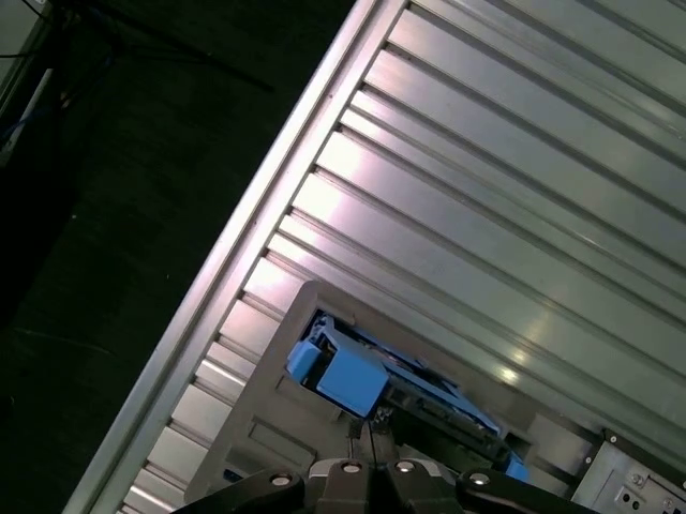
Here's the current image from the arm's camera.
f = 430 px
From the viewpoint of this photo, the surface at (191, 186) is 1091 mm away.
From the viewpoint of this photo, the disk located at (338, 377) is 187 mm away.
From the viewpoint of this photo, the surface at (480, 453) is 193 mm away.
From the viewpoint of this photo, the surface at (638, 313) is 350 mm away.
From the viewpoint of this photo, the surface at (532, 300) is 348 mm away.
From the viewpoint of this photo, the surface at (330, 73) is 343 mm away.
